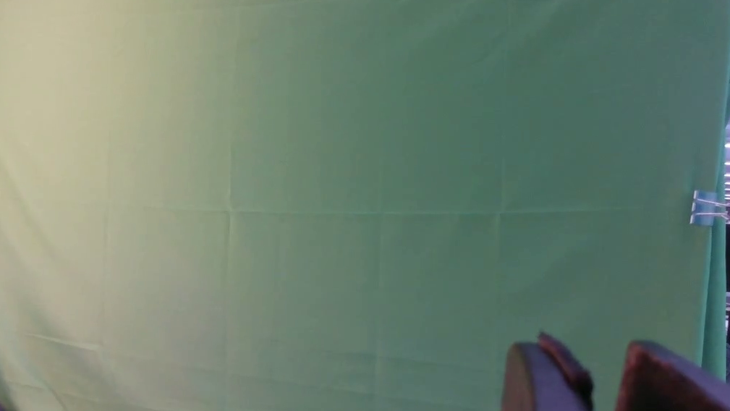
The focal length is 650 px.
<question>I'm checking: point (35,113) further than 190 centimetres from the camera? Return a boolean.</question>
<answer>false</answer>
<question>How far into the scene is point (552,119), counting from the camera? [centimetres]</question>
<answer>68.7 centimetres</answer>
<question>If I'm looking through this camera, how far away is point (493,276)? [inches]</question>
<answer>27.5 inches</answer>
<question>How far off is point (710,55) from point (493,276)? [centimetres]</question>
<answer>29.7 centimetres</answer>
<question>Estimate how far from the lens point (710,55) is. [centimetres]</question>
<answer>64.1 centimetres</answer>
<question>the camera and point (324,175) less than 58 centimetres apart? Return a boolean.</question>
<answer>false</answer>
